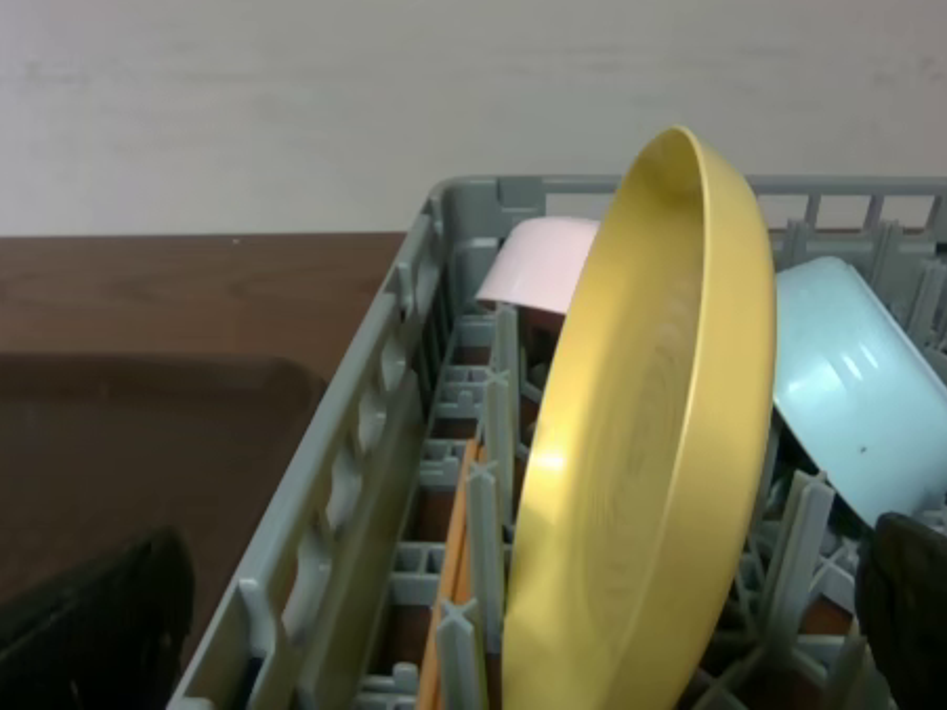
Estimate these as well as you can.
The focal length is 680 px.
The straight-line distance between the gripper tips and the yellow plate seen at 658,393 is 14.5 cm.
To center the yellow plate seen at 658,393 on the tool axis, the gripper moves 4.8 cm right and 4.5 cm down.
